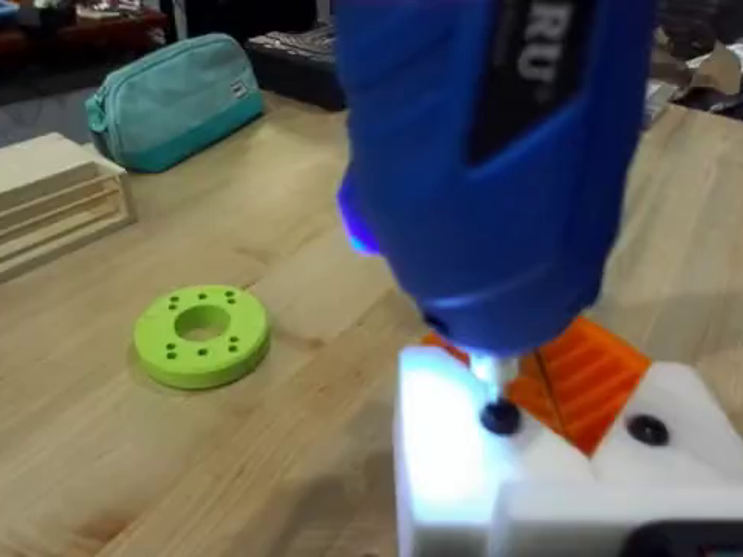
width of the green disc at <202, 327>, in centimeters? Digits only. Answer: 8.5
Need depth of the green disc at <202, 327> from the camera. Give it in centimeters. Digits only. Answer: 40.4
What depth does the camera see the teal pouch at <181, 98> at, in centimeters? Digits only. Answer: 60.2
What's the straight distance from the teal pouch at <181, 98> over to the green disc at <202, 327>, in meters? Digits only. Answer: 0.314
